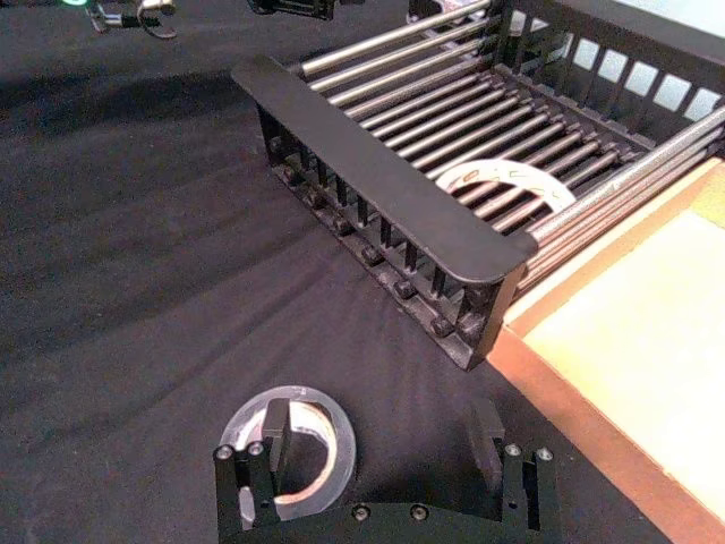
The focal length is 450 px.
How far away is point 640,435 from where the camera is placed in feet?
0.693

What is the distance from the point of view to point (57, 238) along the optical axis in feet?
1.014

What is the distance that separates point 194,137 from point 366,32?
24.4 centimetres

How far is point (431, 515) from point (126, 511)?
0.511ft

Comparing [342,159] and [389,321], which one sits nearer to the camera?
[342,159]

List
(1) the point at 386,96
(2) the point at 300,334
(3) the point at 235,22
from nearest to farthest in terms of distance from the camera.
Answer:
(2) the point at 300,334
(1) the point at 386,96
(3) the point at 235,22

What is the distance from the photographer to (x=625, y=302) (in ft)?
0.848

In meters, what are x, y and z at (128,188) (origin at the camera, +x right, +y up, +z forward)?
(-0.182, 0.069, 0.340)

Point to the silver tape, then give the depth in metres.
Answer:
(297,467), 0.206 metres

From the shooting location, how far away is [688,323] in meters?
0.248

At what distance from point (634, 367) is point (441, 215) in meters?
0.140

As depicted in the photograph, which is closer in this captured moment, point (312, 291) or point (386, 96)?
point (312, 291)

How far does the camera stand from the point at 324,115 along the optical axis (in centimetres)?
23.8

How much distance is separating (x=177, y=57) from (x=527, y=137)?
1.227 feet

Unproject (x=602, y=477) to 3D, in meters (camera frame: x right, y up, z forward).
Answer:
(0.108, -0.091, 0.201)

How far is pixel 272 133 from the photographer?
33.6cm

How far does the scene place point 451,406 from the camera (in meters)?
0.225

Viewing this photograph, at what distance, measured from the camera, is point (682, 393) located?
0.731 ft
